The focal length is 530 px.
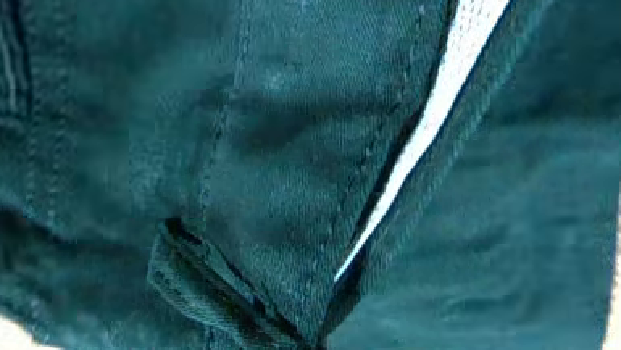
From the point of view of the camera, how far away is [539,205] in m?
0.170

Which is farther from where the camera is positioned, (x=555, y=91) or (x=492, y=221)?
(x=492, y=221)

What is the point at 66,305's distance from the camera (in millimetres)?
242

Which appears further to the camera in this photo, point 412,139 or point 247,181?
point 247,181

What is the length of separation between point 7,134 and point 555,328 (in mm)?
229

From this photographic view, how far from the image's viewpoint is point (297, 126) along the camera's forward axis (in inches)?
6.65

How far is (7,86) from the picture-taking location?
0.203 meters

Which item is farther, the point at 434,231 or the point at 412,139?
the point at 434,231

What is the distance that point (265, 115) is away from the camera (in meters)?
0.172

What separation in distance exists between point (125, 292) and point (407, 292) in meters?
0.126

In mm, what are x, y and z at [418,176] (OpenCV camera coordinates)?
(33, 0, 162)

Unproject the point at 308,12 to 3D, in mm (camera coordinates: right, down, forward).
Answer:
(-1, -48, 153)

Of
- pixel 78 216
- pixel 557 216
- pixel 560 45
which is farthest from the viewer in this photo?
pixel 78 216

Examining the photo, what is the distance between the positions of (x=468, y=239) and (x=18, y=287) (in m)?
0.211

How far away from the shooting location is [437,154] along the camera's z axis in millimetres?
160

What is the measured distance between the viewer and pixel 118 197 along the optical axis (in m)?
0.214

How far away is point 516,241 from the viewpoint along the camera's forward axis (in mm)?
178

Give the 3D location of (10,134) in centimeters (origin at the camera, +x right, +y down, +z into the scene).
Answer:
(-12.7, -1.7, 21.3)

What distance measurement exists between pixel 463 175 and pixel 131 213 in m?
0.133

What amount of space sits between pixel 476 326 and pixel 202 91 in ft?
0.438

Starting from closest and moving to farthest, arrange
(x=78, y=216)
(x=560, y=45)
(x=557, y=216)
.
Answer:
(x=560, y=45) → (x=557, y=216) → (x=78, y=216)

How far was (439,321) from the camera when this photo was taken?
0.669 feet
